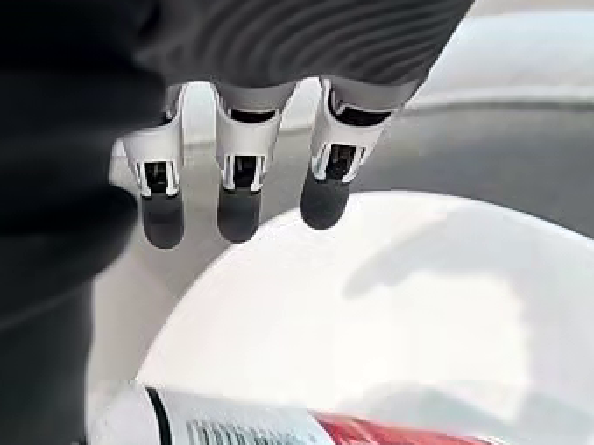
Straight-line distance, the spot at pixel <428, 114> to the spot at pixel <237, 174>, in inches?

6.5 inches

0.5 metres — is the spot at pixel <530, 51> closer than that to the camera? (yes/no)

yes

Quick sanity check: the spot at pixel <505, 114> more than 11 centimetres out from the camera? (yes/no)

yes

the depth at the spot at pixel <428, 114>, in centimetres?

29.0 centimetres

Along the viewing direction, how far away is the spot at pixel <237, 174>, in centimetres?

15.4 centimetres

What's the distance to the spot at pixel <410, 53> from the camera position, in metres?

0.090 metres

